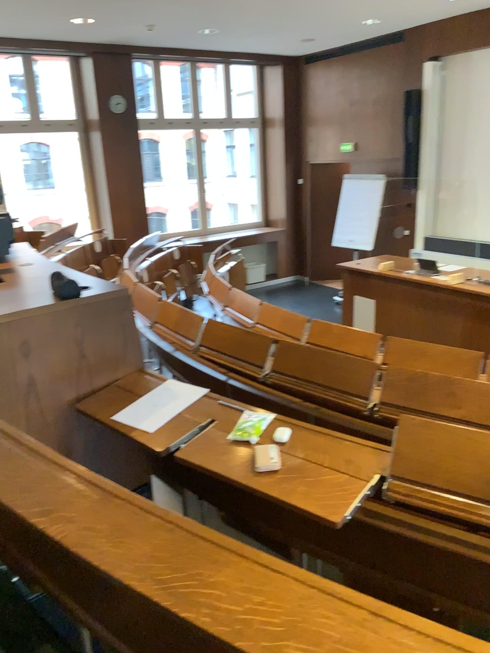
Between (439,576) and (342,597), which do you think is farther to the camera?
(439,576)

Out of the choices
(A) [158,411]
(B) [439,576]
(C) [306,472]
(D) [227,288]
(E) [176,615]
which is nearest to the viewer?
(E) [176,615]

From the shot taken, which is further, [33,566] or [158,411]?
[158,411]

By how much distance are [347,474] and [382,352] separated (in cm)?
162

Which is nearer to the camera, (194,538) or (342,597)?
(342,597)

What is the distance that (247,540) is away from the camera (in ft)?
7.05

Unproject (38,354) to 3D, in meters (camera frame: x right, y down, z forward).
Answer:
(-0.75, 0.13, 1.97)

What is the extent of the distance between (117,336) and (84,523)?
4.21ft

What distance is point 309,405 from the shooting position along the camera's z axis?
2.63m

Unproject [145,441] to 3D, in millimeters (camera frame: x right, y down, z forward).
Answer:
(-320, 397, 1769)

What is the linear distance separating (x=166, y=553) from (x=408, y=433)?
790 millimetres

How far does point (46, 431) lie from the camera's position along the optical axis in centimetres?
204

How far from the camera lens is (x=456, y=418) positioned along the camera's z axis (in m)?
1.95

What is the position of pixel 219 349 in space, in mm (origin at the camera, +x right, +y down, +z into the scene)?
(-133, 164, 2965)

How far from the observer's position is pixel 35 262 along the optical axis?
2.72 metres

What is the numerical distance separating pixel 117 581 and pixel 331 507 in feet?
1.74

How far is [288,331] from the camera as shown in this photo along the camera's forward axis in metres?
3.61

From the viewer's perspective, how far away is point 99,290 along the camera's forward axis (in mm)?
2205

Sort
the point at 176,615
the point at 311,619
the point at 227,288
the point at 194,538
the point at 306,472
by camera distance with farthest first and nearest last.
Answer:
the point at 227,288 → the point at 306,472 → the point at 194,538 → the point at 176,615 → the point at 311,619

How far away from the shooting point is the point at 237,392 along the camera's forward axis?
3061 millimetres

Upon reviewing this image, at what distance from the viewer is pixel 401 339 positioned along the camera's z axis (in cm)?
319

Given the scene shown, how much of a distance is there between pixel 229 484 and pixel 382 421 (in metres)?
1.00

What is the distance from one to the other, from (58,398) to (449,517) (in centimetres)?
142
